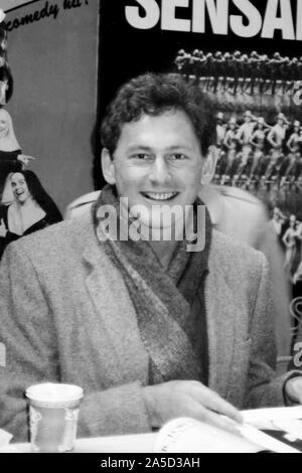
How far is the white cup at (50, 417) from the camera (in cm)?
148.3
